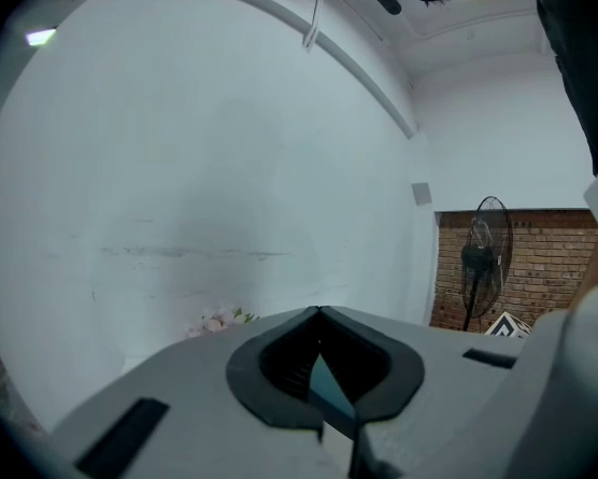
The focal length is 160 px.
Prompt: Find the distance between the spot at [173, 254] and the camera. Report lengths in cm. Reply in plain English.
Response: From the lens, the spot at [173, 254] is about 35.1 cm away.

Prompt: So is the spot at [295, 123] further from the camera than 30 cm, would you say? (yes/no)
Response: Yes

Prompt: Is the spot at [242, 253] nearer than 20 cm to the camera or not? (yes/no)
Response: No

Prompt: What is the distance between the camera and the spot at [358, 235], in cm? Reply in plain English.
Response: The camera sees the spot at [358, 235] at a depth of 74.8 cm.

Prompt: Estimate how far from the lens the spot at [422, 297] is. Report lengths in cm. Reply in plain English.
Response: In this image, the depth of the spot at [422, 297] is roughly 116.3 cm.

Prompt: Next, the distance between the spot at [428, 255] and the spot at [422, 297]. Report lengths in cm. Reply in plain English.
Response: The spot at [428, 255] and the spot at [422, 297] sit about 37.9 cm from each other.

